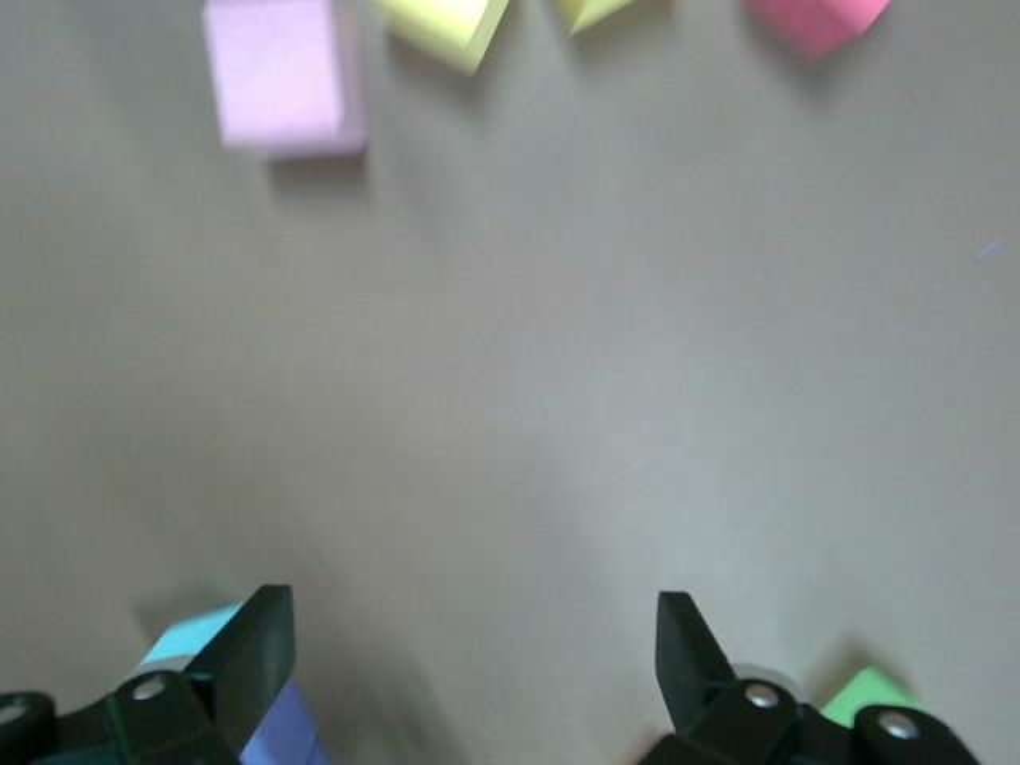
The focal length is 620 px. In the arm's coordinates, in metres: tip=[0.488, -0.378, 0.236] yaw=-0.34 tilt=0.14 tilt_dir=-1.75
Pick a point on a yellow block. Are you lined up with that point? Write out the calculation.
Yellow block: pixel (455, 31)
Going straight down, the gripper lands at: (490, 402)
Gap right in the picture ≈ -0.011 m
Gap up in the picture ≈ 0.201 m
Picture right, in the arm's axes = (cos(yaw), sin(yaw)) = (cos(-0.34), sin(-0.34)) = (0.943, -0.333)
Picture up, in the arm's axes = (-sin(yaw), cos(yaw)) = (0.333, 0.943)
Move = gap right × picture right + gap up × picture up = -0.011 × (0.943, -0.333) + 0.201 × (0.333, 0.943) = (0.057, 0.193) m
Target = tip + move = (0.488, -0.378) + (0.057, 0.193) = (0.545, -0.185) m
Length of the move = √(0.057² + 0.193²) = 0.201 m
Lined up (within 0.02 m)? 0.201 ≥ 0.02, so no
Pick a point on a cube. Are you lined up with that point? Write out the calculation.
Cube: pixel (281, 54)
Going straight down, the gripper lands at: (490, 402)
Gap right in the picture ≈ -0.096 m
Gap up in the picture ≈ 0.192 m
Picture right, in the arm's axes = (cos(yaw), sin(yaw)) = (cos(-0.34), sin(-0.34)) = (0.943, -0.333)
Picture up, in the arm's axes = (-sin(yaw), cos(yaw)) = (0.333, 0.943)
Move = gap right × picture right + gap up × picture up = -0.096 × (0.943, -0.333) + 0.192 × (0.333, 0.943) = (-0.027, 0.213) m
Target = tip + move = (0.488, -0.378) + (-0.027, 0.213) = (0.461, -0.165) m
Length of the move = √((-0.027)² + 0.213²) = 0.215 m
Lined up (within 0.02 m)? 0.215 ≥ 0.02, so no
